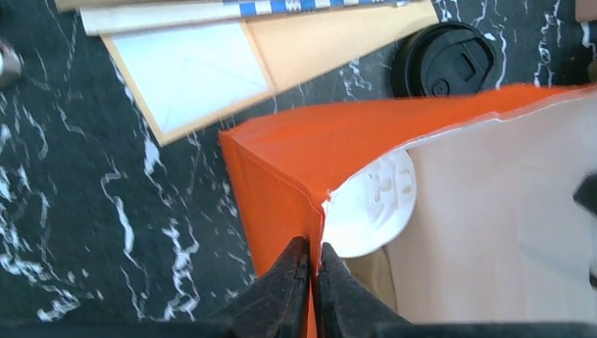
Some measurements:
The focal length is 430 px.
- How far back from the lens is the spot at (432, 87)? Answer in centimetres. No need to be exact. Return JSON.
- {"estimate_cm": 36}
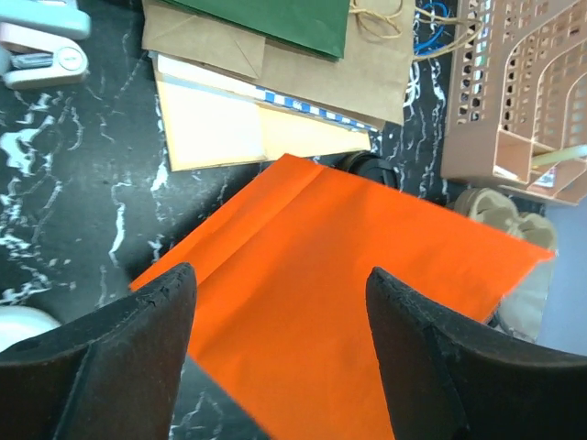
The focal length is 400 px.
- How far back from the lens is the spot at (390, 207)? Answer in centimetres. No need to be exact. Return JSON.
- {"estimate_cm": 29}
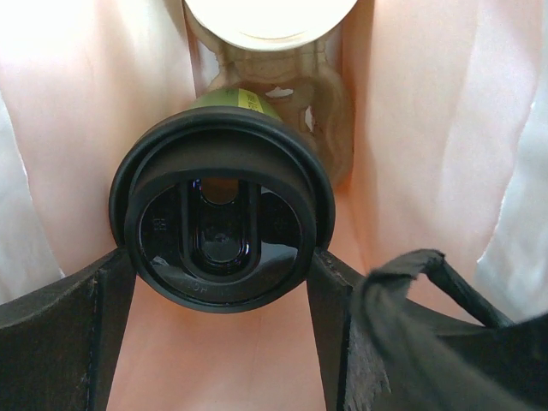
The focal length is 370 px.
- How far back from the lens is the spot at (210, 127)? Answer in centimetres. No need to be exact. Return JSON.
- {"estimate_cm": 13}
